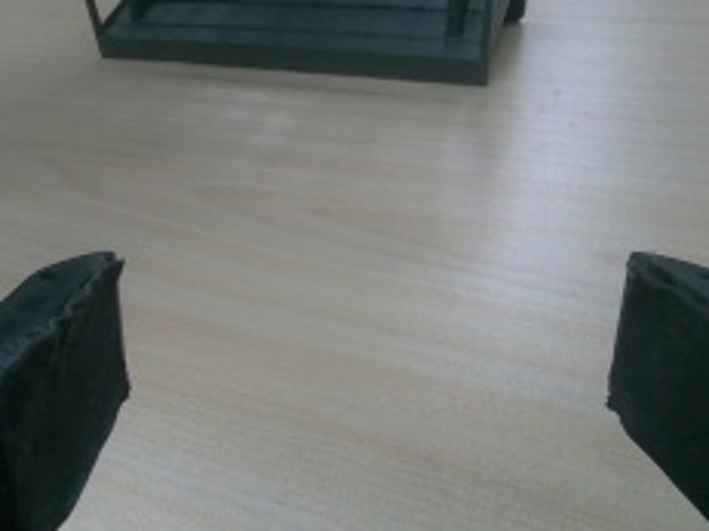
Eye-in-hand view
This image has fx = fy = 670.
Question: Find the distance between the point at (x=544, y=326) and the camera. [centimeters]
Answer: 18.8

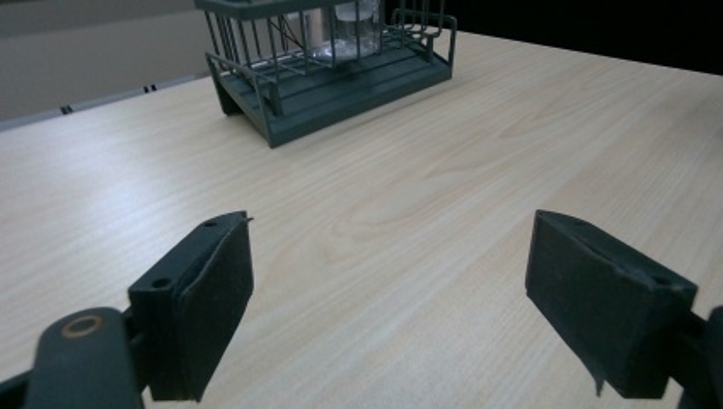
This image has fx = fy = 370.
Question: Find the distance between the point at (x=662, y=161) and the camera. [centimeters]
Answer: 26.6

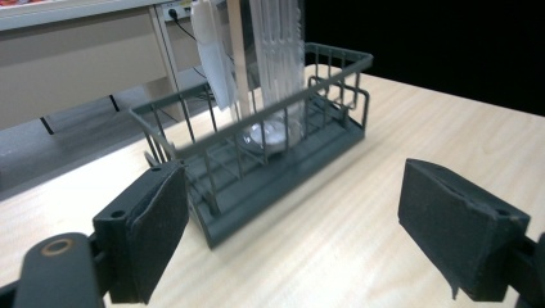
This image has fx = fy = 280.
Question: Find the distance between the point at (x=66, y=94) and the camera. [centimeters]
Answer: 126.7

